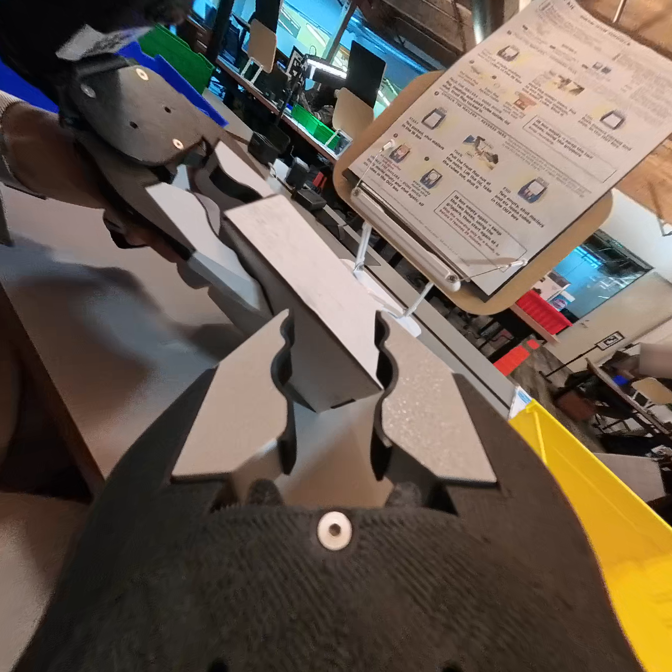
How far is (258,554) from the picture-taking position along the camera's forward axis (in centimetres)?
4.7

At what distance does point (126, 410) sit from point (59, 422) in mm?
36

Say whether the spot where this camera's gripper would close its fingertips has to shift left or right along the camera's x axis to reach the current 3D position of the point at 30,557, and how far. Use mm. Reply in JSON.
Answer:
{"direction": "left", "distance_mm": 187}

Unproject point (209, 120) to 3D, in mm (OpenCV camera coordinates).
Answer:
(-91, -154, 202)

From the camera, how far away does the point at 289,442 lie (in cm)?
7.3

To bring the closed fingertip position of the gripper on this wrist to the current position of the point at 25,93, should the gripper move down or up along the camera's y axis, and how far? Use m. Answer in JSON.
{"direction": "up", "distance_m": 0.228}

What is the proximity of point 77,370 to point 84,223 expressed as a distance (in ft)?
0.56

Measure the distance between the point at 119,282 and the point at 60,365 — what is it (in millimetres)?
95

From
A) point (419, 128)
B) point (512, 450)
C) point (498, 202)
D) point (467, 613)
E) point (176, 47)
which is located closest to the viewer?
point (467, 613)

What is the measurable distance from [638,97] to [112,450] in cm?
70.5

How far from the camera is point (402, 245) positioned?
1.326 ft

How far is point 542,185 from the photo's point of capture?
0.37 metres

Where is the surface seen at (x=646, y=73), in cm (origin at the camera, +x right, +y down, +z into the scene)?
(43.5, -36.8, 39.5)

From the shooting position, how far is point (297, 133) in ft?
6.75

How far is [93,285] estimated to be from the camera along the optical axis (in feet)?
0.75

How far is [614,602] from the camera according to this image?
0.992 ft

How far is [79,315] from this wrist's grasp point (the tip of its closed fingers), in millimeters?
193

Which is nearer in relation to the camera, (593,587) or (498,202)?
(593,587)

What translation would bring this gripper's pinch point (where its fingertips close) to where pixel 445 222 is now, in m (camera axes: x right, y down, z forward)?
(0.152, -0.143, 0.239)

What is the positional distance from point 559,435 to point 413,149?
42.5 centimetres

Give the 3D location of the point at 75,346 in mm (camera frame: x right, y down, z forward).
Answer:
(-175, 7, 189)

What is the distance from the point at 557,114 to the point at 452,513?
548 mm

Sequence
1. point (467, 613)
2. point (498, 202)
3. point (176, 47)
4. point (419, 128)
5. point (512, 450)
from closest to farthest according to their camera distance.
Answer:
point (467, 613) < point (512, 450) < point (498, 202) < point (419, 128) < point (176, 47)

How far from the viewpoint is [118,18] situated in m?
0.12

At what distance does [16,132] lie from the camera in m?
0.17

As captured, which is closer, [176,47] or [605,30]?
[605,30]

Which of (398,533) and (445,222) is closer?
(398,533)
